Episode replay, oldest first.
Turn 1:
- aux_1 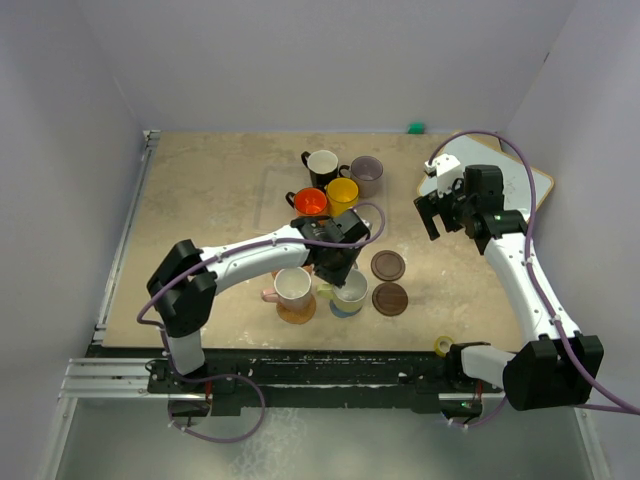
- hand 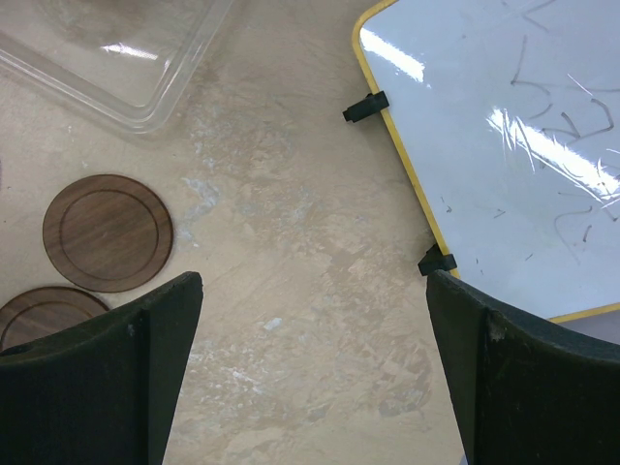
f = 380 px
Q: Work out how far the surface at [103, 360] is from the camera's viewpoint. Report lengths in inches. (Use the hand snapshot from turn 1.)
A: 3.2 inches
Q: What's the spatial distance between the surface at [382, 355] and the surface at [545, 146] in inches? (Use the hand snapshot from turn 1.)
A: 8.8 inches
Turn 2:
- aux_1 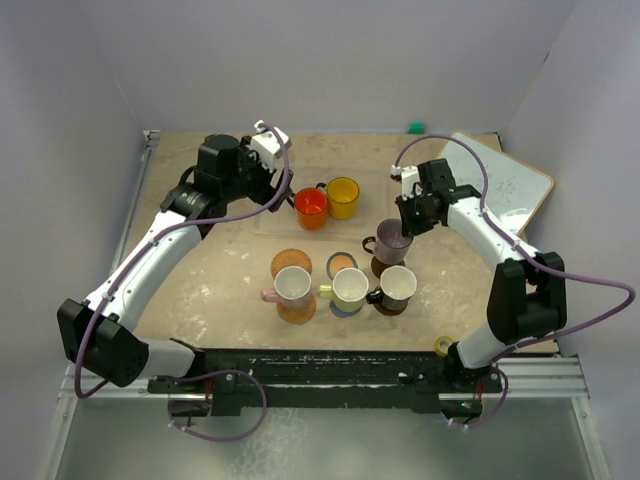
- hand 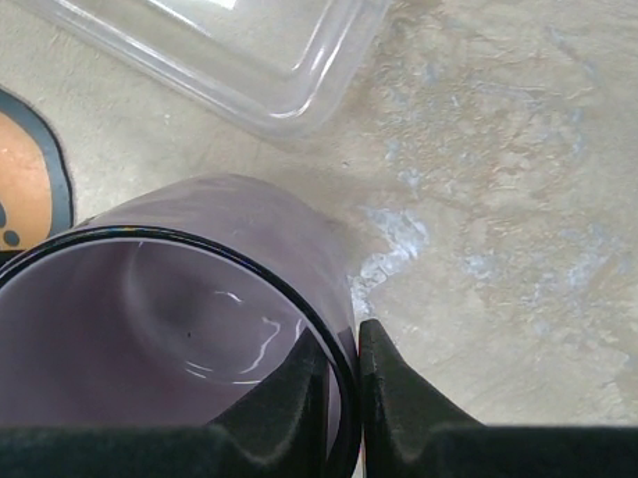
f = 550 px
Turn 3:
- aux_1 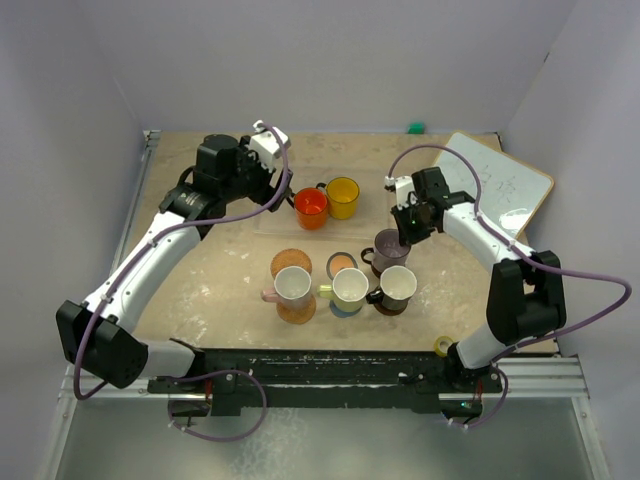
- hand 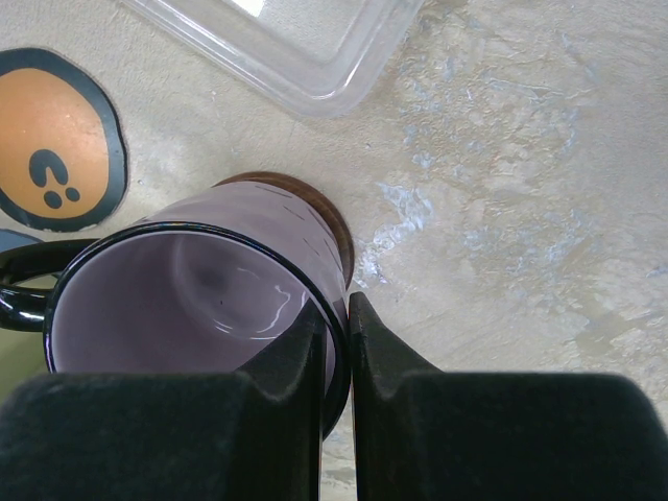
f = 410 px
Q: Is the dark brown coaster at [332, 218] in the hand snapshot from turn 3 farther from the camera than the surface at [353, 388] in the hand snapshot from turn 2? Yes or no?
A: yes
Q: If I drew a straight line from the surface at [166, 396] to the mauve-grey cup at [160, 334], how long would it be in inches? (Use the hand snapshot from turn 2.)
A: 0.9 inches
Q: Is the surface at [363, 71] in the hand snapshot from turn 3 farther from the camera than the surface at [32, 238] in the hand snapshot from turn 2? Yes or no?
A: no
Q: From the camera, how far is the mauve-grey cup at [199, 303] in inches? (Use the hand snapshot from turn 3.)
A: 7.2 inches
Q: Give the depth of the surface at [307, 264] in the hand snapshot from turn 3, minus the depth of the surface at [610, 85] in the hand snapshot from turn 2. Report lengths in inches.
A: -3.3 inches
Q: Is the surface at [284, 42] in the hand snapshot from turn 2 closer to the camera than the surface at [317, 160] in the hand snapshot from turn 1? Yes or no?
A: yes
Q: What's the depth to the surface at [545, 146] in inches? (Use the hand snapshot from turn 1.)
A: 11.2 inches
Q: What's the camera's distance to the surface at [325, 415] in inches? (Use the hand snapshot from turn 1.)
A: 13.8 inches
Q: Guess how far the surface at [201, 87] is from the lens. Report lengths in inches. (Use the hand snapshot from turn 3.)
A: 7.3 inches
